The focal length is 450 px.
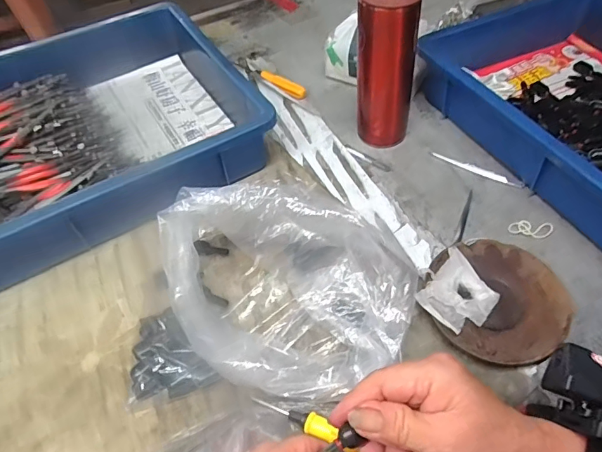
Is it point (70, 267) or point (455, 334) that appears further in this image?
point (70, 267)

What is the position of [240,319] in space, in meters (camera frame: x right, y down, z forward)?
(-0.052, 0.081, 0.401)

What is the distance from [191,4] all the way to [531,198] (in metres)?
2.278

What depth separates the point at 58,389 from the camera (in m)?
0.375

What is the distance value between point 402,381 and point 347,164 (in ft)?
0.980

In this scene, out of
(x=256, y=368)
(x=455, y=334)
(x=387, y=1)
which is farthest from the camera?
(x=387, y=1)

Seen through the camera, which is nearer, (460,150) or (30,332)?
(30,332)

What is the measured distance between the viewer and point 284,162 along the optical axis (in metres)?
0.520

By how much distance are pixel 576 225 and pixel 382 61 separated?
0.822ft

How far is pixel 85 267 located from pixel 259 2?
530 millimetres

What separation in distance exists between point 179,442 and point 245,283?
0.141 metres

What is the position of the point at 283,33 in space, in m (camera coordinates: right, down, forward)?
(-0.027, -0.295, 0.700)

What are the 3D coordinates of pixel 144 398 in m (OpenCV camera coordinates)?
(-0.119, 0.131, 0.354)

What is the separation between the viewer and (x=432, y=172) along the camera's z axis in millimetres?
497

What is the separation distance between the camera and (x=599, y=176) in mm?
369

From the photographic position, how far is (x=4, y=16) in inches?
78.15

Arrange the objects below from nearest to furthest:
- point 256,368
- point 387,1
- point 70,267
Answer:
point 256,368 < point 387,1 < point 70,267

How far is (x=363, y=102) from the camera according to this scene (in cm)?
50.4

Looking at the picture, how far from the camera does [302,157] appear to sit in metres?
0.523

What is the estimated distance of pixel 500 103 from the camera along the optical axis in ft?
1.459

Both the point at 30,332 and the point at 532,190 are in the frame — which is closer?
the point at 30,332

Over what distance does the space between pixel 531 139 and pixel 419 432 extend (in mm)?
302

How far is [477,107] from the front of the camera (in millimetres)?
474
